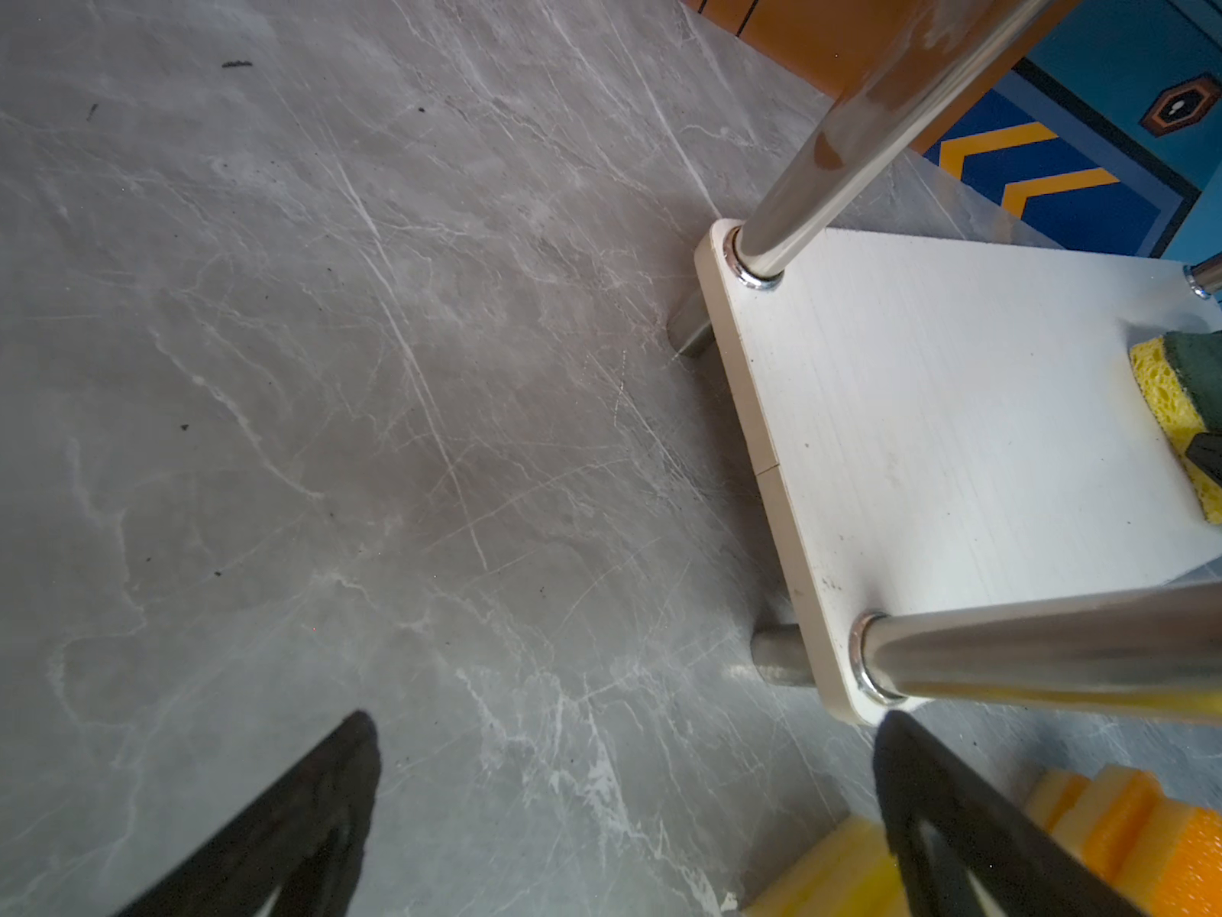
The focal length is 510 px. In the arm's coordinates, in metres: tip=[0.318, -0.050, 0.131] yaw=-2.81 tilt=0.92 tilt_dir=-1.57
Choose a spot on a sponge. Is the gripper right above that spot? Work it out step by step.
Sponge: pixel (1215, 380)
Where the gripper would land: (510, 707)
Gap right in the image ≈ 0.402 m
Gap up in the image ≈ 0.168 m
Image right, in the arm's axes = (cos(yaw), sin(yaw)) = (cos(-2.81), sin(-2.81)) = (-0.946, -0.326)
Image up, in the arm's axes = (-sin(yaw), cos(yaw)) = (0.326, -0.946)
Move = gap right · image right + gap up · image up = 0.402 · (-0.946, -0.326) + 0.168 · (0.326, -0.946) = (-0.326, -0.290) m
Goal = tip + move = (0.318, -0.050) + (-0.326, -0.290) = (-0.008, -0.340) m
Length of the move = √((-0.326)² + (-0.290)²) = 0.436 m
Lined up (within 0.02 m)? 0.436 ≥ 0.02, so no
